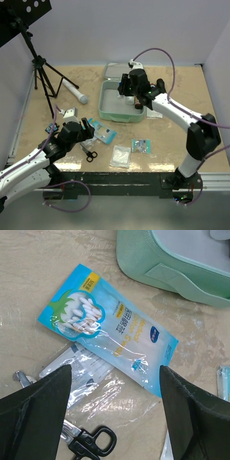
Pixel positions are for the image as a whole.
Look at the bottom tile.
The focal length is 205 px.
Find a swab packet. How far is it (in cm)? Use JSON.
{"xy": [107, 332], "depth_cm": 23.6}
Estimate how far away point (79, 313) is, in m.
0.23
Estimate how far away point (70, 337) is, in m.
0.22
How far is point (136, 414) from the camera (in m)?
0.27
